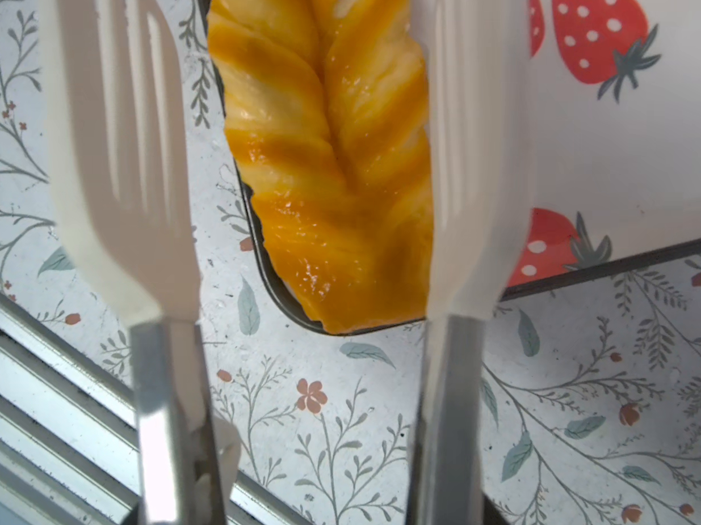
(1) Camera-to-long plaited loaf range, in mm?
Solution: ~166 millimeters
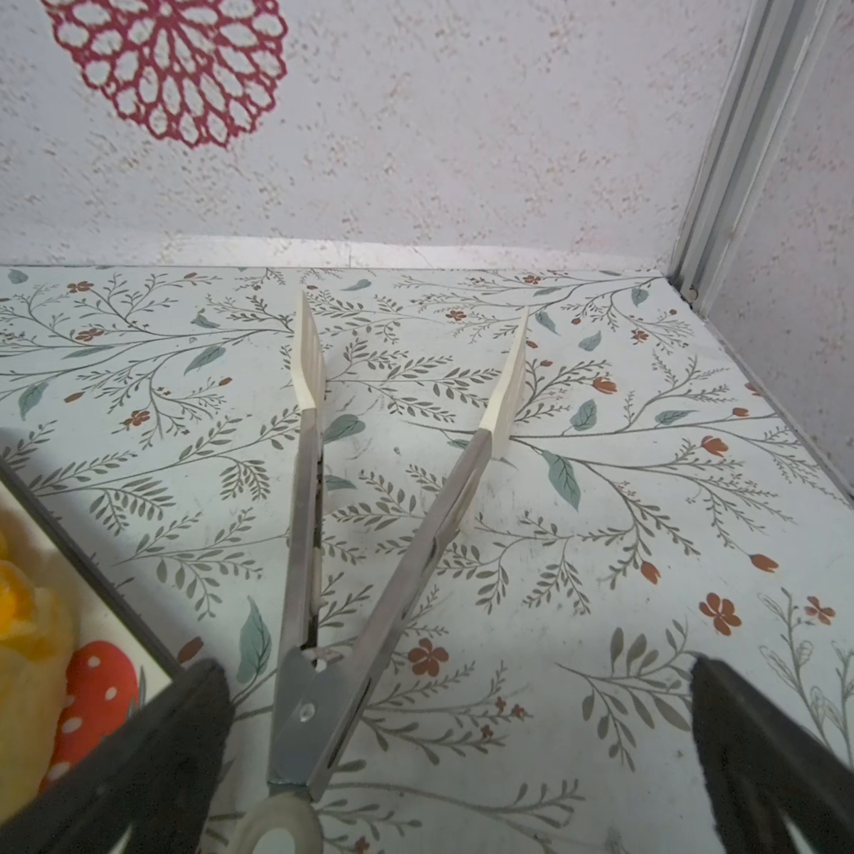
(2) Camera-to-cream strawberry-print tray at pixel [123, 668] range, in mm?
Solution: ~170 millimeters
